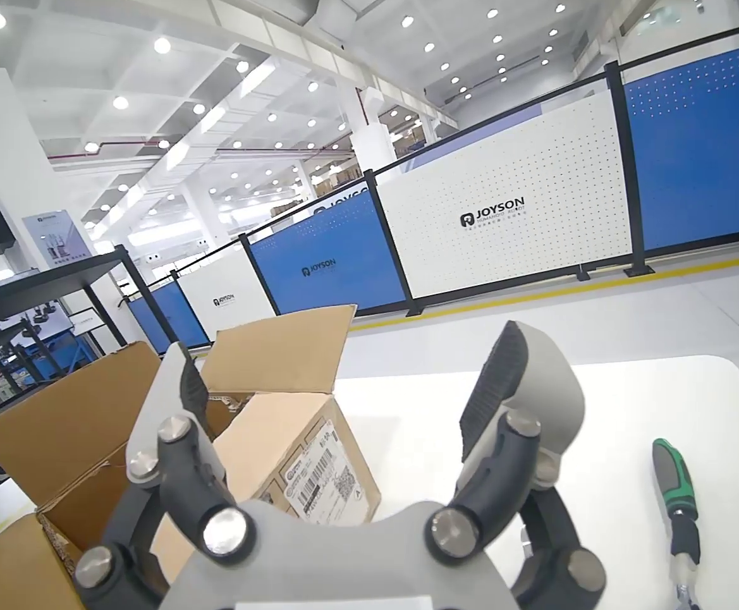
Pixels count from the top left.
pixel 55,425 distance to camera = 36 cm.
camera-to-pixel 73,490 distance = 34 cm.
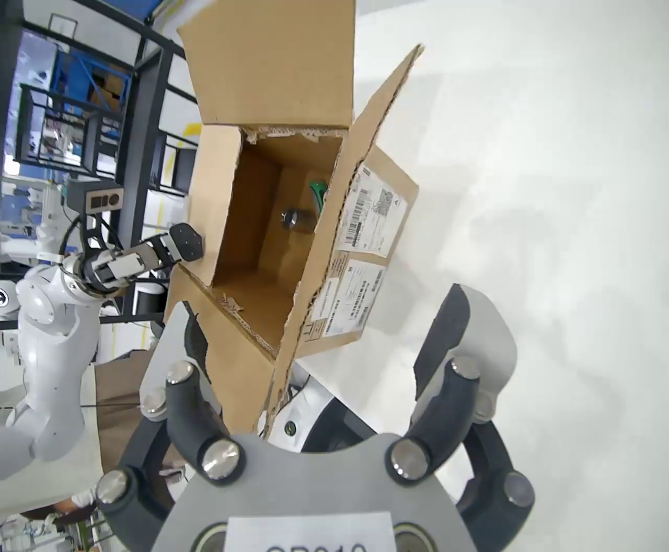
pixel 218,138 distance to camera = 36 cm.
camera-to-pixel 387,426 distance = 35 cm.
